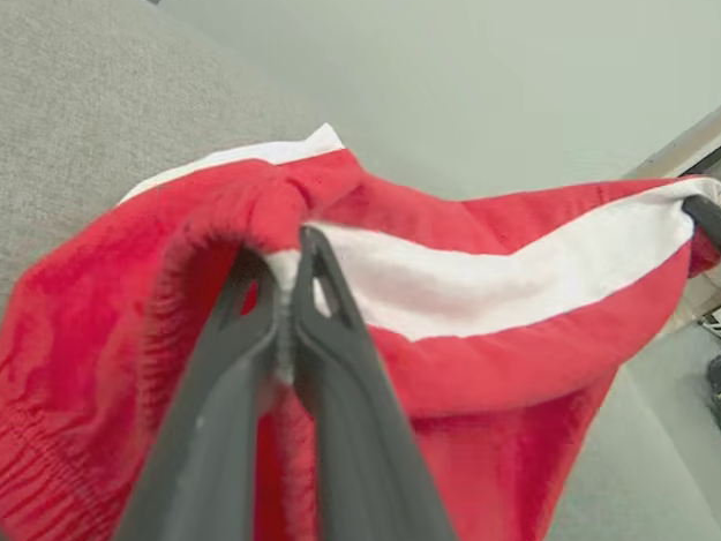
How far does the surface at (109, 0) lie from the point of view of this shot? 315 millimetres.
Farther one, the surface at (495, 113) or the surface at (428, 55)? The surface at (495, 113).
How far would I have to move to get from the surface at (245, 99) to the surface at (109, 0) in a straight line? 105 millimetres.
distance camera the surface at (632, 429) 519 millimetres.
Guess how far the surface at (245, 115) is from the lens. 338 millimetres.
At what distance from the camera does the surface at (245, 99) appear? 352 millimetres.
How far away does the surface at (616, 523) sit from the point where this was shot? 387 millimetres.
